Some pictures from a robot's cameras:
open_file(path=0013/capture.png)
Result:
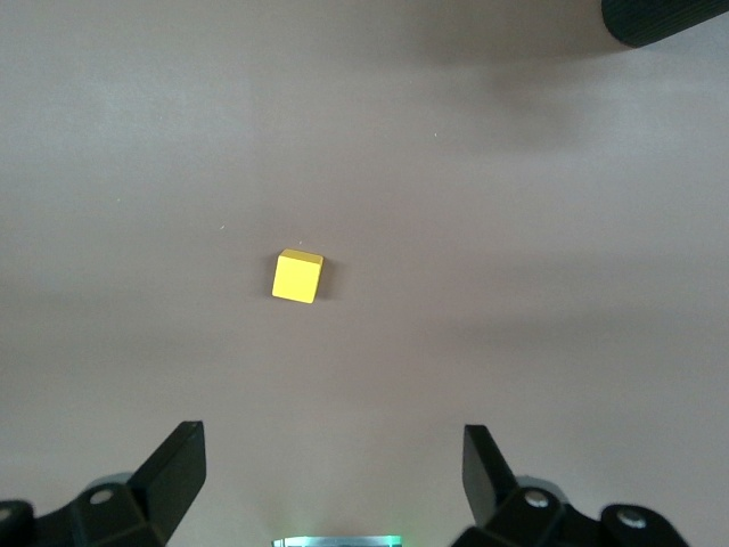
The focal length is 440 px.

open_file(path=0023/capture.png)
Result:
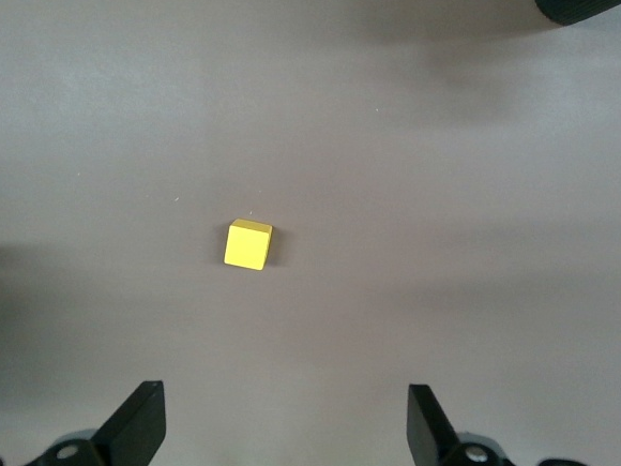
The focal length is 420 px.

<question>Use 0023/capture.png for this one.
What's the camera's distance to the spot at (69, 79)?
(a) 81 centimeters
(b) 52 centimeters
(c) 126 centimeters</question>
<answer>b</answer>
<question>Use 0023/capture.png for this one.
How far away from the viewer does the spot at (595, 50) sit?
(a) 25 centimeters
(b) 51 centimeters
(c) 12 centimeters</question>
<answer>b</answer>
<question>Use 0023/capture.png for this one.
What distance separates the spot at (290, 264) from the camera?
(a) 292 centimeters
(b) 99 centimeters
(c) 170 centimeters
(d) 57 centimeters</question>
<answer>d</answer>
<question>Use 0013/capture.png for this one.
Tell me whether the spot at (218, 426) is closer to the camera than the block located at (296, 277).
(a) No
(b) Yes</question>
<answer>a</answer>
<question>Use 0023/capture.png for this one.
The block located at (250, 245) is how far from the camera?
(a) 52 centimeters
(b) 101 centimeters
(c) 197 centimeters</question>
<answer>a</answer>
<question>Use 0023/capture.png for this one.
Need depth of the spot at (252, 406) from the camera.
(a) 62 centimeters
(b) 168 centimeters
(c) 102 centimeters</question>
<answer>a</answer>
